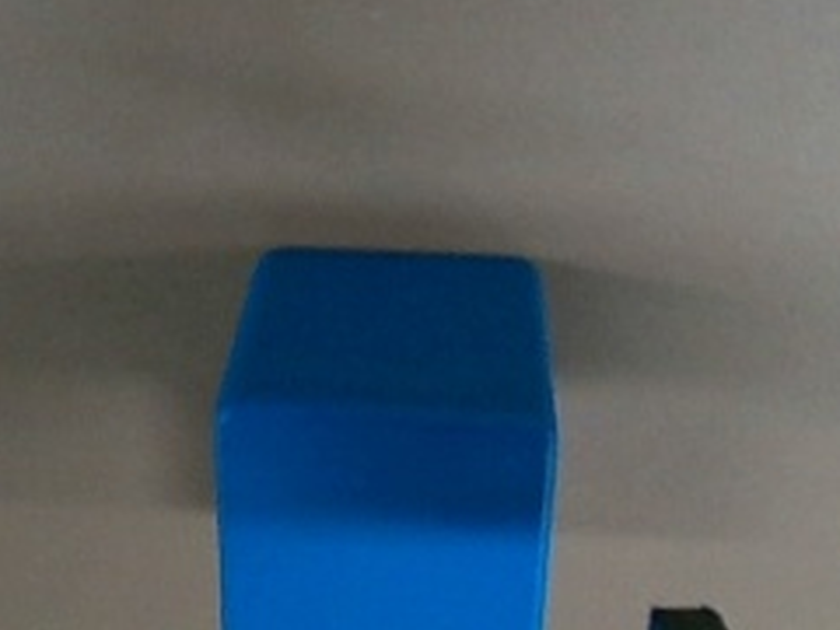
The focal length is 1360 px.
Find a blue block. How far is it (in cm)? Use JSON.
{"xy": [383, 411], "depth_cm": 19.6}
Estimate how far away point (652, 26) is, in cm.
21.8
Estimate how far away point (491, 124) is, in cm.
22.7
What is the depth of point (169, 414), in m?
0.254
